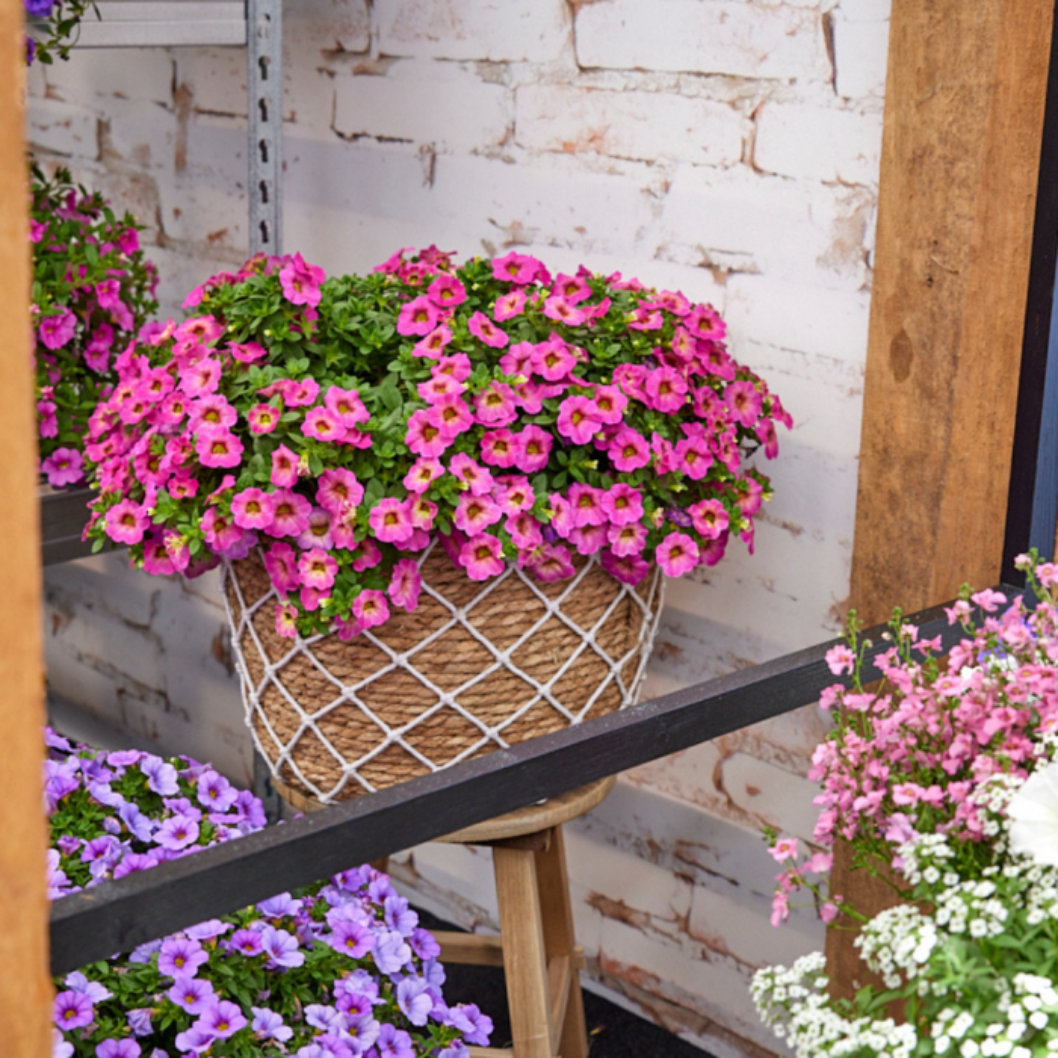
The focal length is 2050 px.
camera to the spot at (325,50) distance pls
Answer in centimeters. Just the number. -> 224
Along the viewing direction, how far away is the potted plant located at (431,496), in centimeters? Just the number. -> 158
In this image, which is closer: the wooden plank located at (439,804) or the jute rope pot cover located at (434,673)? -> wooden plank
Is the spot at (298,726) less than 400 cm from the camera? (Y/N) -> Y
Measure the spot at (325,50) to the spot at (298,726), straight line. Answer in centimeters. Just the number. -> 88
